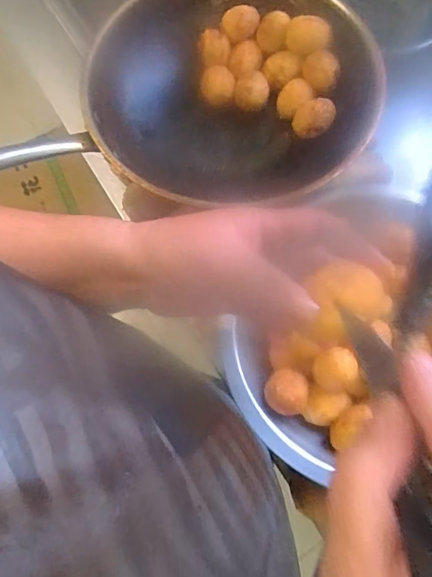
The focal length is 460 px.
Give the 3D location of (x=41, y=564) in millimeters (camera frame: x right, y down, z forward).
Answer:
(-58, 92, 162)

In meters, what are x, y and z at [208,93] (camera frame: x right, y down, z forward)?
(-0.009, -0.245, 0.555)

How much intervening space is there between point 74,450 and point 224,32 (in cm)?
53.4

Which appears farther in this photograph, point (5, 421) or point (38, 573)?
point (5, 421)

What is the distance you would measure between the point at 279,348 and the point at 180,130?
11.88 inches

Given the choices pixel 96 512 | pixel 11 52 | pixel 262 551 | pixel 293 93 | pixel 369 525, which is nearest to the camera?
pixel 369 525

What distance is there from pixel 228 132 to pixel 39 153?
22.9cm

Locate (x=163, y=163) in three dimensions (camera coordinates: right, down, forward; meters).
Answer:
(-0.067, -0.164, 0.584)

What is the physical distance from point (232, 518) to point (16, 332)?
153mm

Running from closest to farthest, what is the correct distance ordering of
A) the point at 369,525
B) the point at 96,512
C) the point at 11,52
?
the point at 369,525 → the point at 96,512 → the point at 11,52

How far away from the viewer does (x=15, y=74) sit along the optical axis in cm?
200.4

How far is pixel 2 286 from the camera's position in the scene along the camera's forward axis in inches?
9.44

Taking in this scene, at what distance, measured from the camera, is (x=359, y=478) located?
14.8 centimetres

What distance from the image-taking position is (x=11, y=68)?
6.537 ft

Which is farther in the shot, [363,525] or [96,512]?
[96,512]

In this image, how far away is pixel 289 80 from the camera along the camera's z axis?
54.6 cm

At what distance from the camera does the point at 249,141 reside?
567mm

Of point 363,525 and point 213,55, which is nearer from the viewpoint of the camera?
point 363,525

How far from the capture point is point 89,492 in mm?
197

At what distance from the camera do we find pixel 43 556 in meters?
0.165

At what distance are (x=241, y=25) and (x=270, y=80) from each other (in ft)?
0.250

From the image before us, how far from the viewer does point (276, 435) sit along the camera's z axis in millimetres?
410

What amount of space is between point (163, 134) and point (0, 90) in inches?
72.54
